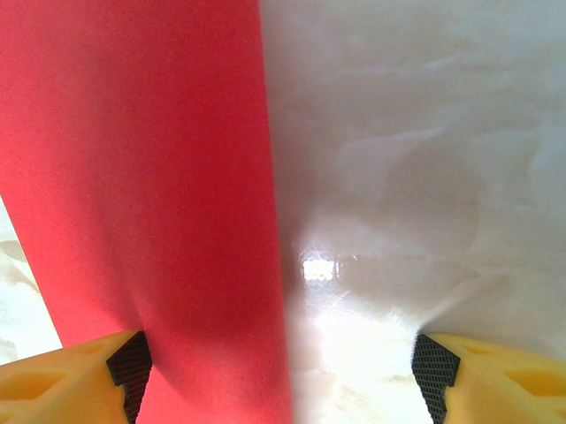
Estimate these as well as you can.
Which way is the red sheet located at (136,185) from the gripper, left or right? I'm going with left.
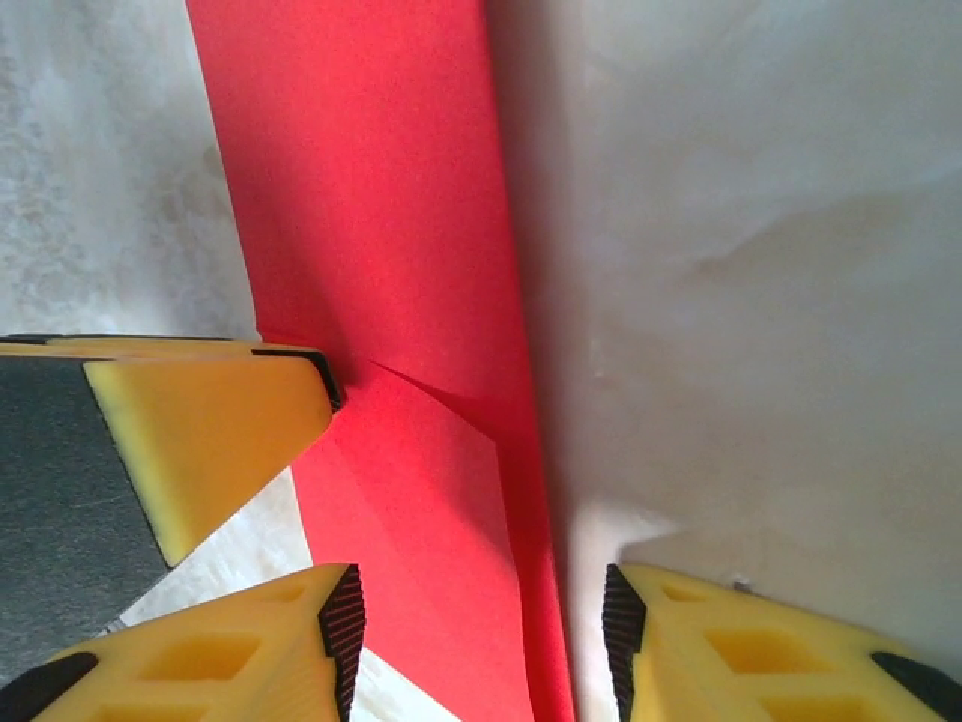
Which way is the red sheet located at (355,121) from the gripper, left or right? I'm going with left.
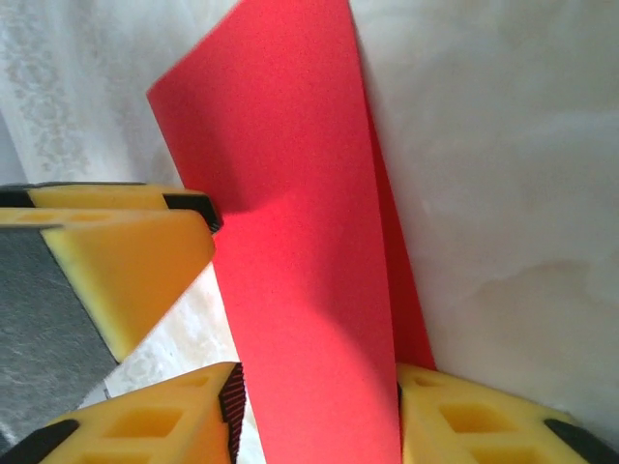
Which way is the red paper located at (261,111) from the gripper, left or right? I'm going with left.
